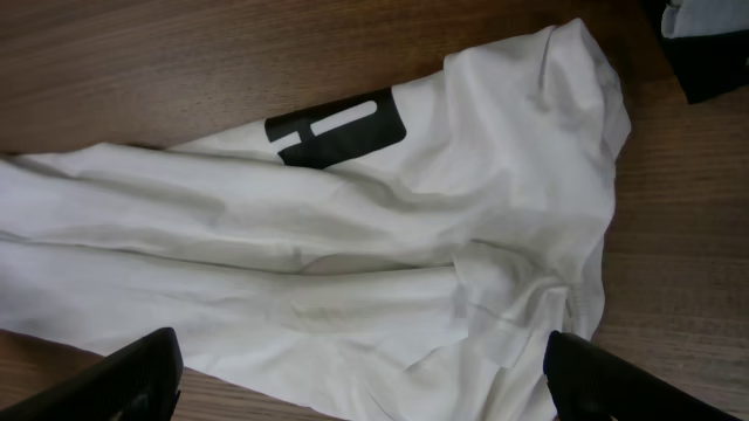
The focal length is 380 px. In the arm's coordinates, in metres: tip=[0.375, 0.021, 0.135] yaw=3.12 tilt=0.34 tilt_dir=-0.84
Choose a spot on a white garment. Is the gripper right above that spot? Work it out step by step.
White garment: pixel (453, 222)
Spot straight below the gripper: (423, 232)
Gap right in the picture ~ 0.016 m
Gap up in the picture ~ 0.007 m
Picture right, in the arm's axes = (cos(yaw), sin(yaw)) = (cos(3.12), sin(3.12)) = (-1.000, 0.022)
Picture up, in the arm's axes = (-sin(yaw), cos(yaw)) = (-0.022, -1.000)
Move = gap right * picture right + gap up * picture up = 0.016 * (-1.000, 0.022) + 0.007 * (-0.022, -1.000) = (-0.016, -0.007) m
New position = tip + move = (0.375, 0.021) + (-0.016, -0.007) = (0.359, 0.014) m
Distance to move = sqrt((-0.016)**2 + (-0.007)**2) = 0.017 m
Lined up (within 0.02 m)? 0.017 < 0.02, so yes
